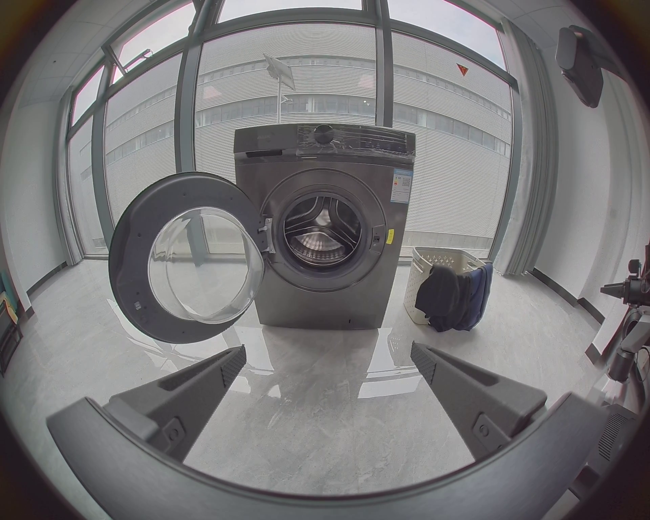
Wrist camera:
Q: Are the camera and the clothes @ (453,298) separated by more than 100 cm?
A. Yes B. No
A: B
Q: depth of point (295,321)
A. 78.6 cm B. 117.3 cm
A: A
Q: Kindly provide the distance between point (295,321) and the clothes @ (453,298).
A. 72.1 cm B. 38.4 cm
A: A
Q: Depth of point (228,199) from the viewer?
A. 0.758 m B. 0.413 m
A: B
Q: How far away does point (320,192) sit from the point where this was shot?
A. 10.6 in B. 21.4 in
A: B
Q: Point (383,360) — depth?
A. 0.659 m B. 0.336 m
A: A
